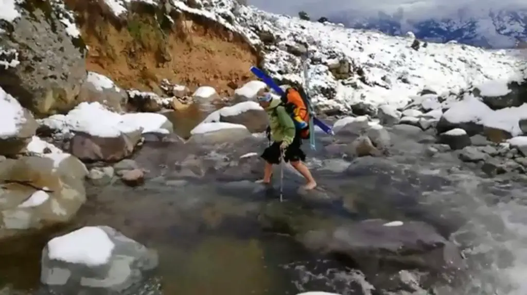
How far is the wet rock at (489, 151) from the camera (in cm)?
907.0
